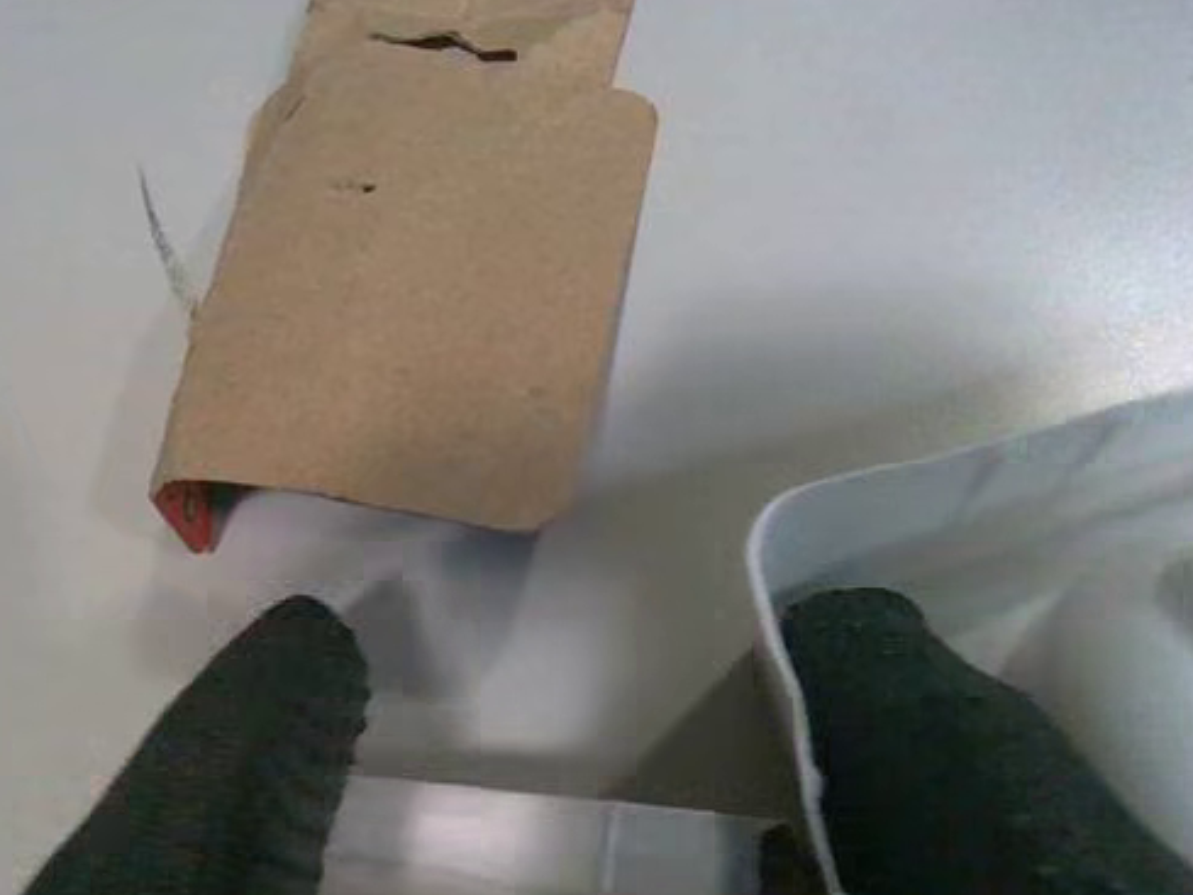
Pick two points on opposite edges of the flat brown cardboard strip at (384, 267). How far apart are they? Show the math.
Physical span ≈ 5.1 cm
Opposite edges: (225, 236), (617, 314)
Span in pixels = √((617 − 225)² + (314 − 236)²) = 400 px
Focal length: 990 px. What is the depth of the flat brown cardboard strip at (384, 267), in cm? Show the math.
Depth = focal length × physical span / span in pixels = 990 × 5.1 / 400 = 12.6 cm
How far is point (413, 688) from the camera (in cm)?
11.4
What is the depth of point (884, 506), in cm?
10.7
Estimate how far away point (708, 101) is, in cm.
13.8
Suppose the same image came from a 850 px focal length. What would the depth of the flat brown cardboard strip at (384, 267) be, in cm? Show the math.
Depth = focal length × physical span / span in pixels = 850 × 5.1 / 400 = 10.8 cm
